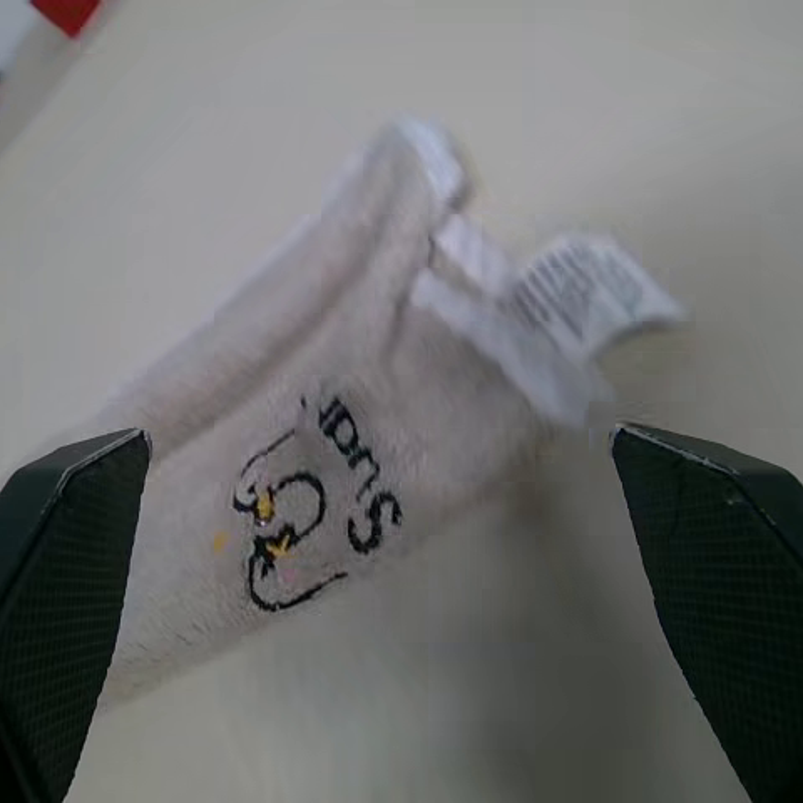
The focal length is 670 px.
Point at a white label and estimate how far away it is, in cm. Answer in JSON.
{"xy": [583, 291], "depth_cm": 13.1}
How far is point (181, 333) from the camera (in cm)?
22.2
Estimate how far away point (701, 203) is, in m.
0.124
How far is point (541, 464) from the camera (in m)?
0.122
